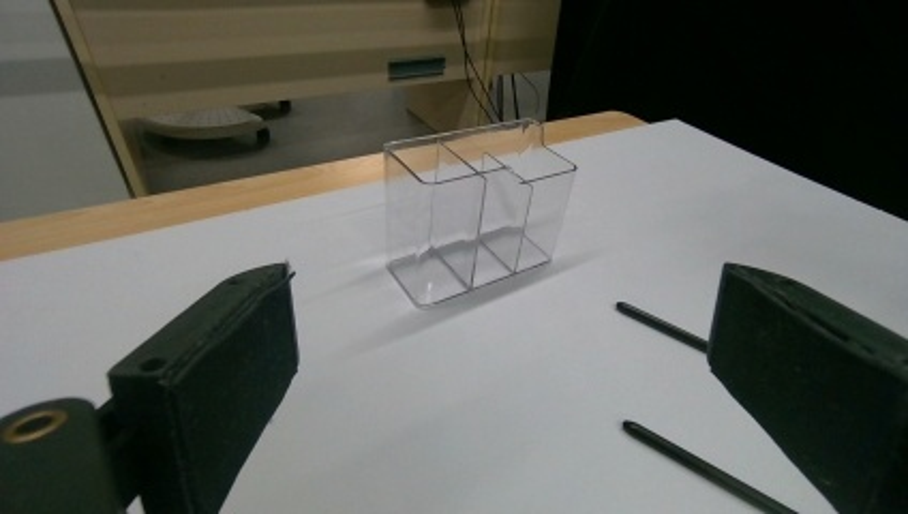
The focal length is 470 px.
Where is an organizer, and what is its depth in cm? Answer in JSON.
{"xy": [478, 206], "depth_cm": 29.8}
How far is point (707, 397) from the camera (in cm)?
28.8
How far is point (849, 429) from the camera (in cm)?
6.4
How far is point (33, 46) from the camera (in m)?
1.019
